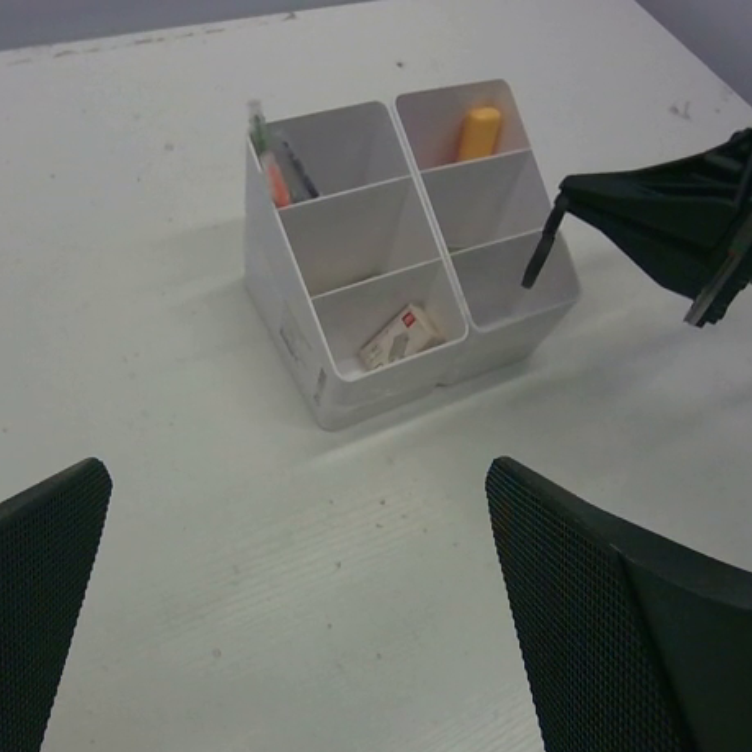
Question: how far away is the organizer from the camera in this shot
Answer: About 16.5 inches.

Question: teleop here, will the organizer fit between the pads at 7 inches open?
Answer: no

